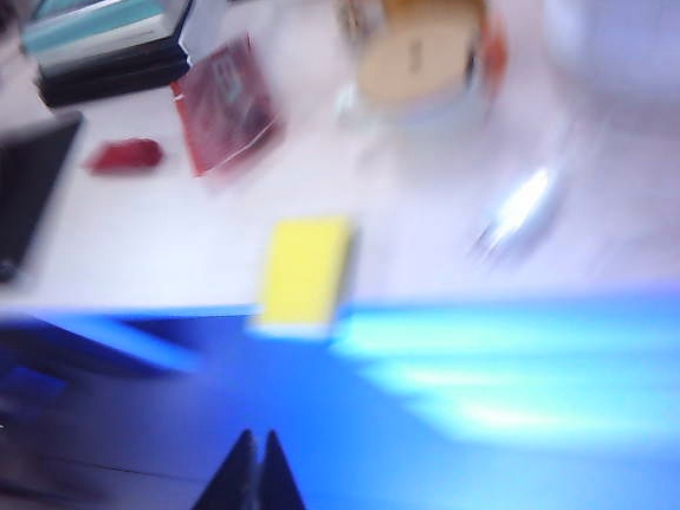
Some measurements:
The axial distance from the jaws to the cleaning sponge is 290 millimeters.
